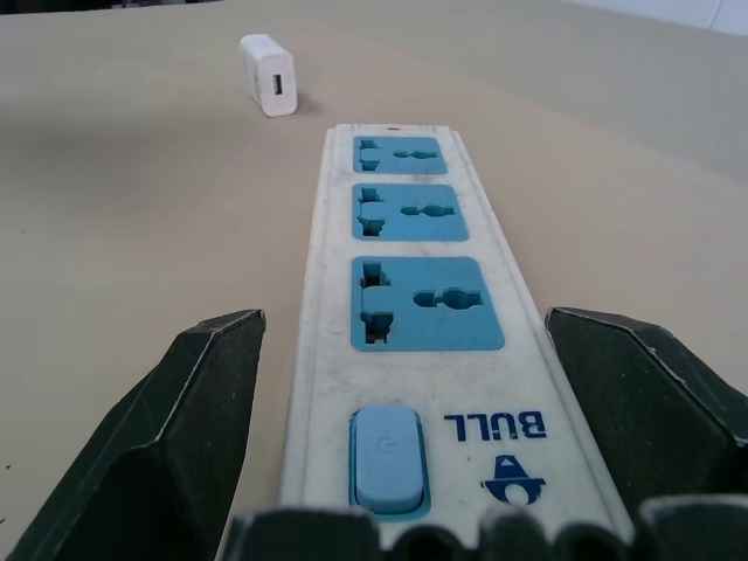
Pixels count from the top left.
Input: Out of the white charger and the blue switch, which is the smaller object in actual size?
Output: the blue switch
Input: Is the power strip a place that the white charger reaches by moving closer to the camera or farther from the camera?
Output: closer
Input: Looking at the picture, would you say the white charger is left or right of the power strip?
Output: left
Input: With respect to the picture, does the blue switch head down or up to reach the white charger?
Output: up
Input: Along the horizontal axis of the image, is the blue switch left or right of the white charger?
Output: right
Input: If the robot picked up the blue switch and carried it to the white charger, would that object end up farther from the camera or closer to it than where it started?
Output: farther
